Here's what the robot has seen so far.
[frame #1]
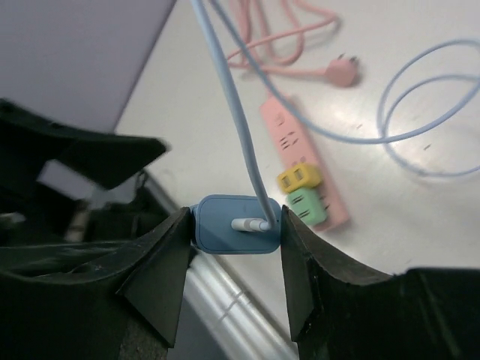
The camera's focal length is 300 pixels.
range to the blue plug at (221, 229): 13.5 cm
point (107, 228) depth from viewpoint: 44.7 cm
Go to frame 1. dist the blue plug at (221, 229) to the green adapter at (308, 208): 21.0 cm
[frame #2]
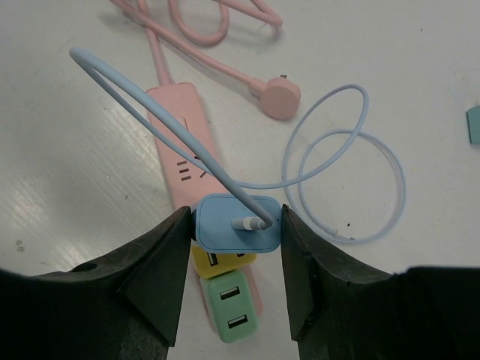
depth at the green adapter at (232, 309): 18.2 cm
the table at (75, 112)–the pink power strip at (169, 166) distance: 9.8 cm
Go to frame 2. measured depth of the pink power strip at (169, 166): 23.3 cm
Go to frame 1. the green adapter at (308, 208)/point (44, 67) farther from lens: Point (44, 67)
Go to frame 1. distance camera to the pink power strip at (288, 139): 40.3 cm
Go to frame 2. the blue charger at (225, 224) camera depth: 13.5 cm
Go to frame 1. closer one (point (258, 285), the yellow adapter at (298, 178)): The yellow adapter at (298, 178)
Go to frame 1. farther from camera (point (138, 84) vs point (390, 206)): Point (138, 84)
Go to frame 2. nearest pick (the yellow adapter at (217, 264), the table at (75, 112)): The yellow adapter
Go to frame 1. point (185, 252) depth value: 12.8 cm
